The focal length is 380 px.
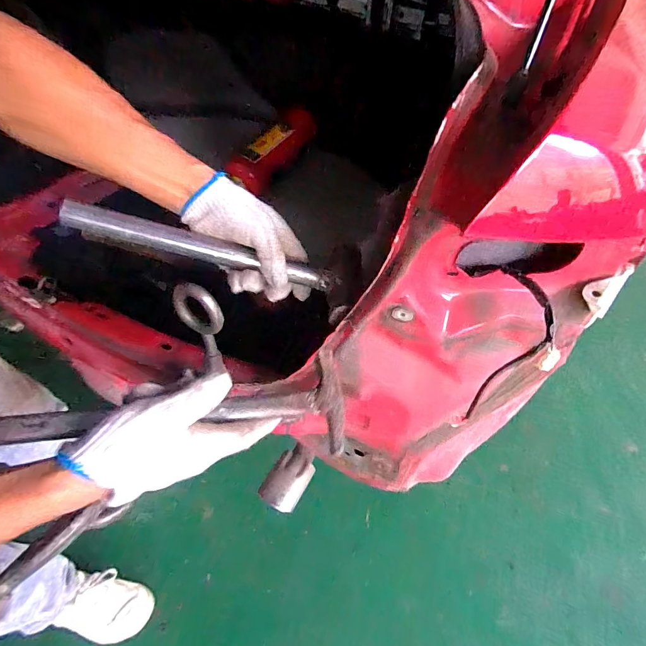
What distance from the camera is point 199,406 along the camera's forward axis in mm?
318

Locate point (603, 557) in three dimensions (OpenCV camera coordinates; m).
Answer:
(0.687, 0.573, 0.944)

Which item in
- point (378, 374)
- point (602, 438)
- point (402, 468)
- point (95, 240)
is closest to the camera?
point (378, 374)

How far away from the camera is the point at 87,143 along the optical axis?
0.353 meters

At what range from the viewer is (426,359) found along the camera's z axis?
0.443m

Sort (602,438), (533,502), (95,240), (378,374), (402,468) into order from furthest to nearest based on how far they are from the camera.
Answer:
(602,438) > (533,502) > (95,240) > (402,468) > (378,374)

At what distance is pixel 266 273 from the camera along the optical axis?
0.397m

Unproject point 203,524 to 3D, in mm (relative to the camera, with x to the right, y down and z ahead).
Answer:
(-314, 527, 1009)

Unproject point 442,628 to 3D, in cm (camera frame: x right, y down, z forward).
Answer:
(26.0, 66.2, 84.2)

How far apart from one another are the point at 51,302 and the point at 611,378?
5.034 feet

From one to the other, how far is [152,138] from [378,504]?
101.8 centimetres

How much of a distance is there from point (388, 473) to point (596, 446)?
0.876 m

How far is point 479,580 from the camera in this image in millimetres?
897

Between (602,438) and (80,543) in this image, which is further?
(602,438)

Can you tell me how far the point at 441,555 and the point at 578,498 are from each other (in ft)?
1.410

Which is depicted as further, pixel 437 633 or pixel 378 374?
pixel 437 633

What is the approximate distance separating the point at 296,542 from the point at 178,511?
325mm

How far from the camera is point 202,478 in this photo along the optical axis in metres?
1.115

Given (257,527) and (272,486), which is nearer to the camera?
(272,486)

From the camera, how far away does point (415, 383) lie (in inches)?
18.23

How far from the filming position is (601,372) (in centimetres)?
123.9

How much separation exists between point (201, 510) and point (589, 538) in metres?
1.007

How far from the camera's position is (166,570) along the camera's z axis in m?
0.897
